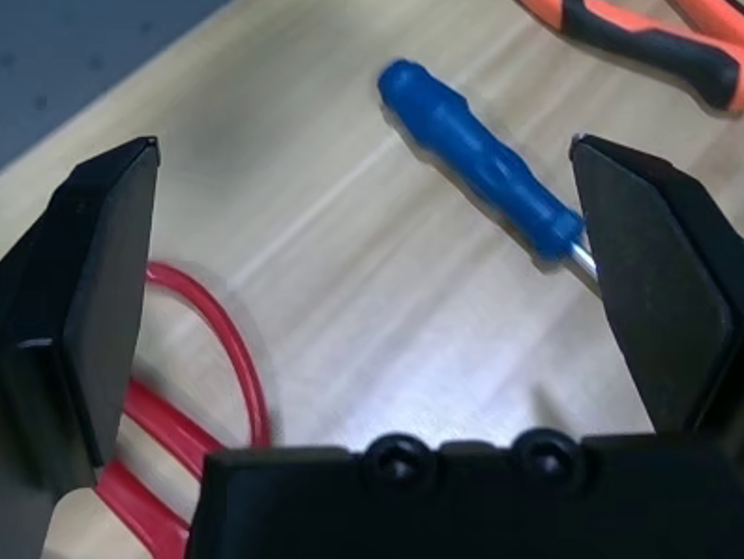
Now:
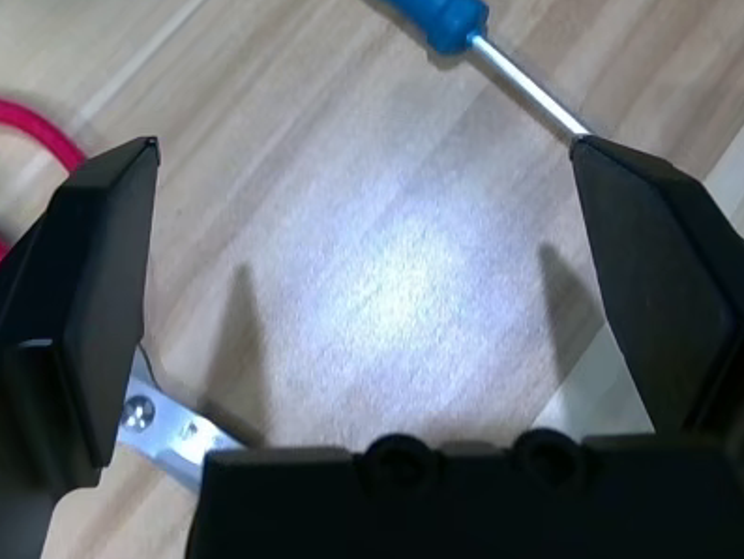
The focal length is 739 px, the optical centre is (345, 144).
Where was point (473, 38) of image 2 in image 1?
[572, 247]
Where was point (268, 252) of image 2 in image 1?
[386, 423]
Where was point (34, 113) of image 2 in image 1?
[191, 278]
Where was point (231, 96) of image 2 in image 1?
[359, 280]
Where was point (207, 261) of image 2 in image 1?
[330, 426]
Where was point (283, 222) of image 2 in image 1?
[401, 397]
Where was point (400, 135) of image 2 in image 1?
[506, 328]
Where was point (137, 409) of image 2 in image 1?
out of view
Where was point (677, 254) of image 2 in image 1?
on the gripper
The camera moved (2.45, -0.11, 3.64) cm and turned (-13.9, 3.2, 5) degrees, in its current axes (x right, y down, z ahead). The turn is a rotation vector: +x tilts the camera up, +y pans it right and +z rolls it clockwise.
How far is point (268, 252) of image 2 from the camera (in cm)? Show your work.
In image 1: (386, 423)
Lens distortion: small
Corrected for the turn = (386, 423) rotated by (13.9, -3.2, -5) degrees = (359, 229)
Parallax in x = 359 - 268 = 91 px
Pixels from centre = 359 - 345 = 14 px
Depth = (focal length · move right - pixels from centre · move ahead) / parallax = (739 · 2.45 - 14 · 3.64) / 91 = (1810.55 - 50.96) / 91 = 1759.59 / 91 = 19.3 cm
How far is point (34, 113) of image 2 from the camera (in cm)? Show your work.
In image 1: (191, 278)
Lens distortion: small
Corrected for the turn = (191, 278) rotated by (13.9, -3.2, -5) degrees = (155, 113)
Parallax in x = 155 - 34 = 121 px
Pixels from centre = 155 - 345 = -190 px
Depth = (focal length · move right - pixels from centre · move ahead) / parallax = (739 · 2.45 - (-190) · 3.64) / 121 = (1810.55 - (-691.6)) / 121 = 2502.15 / 121 = 20.7 cm
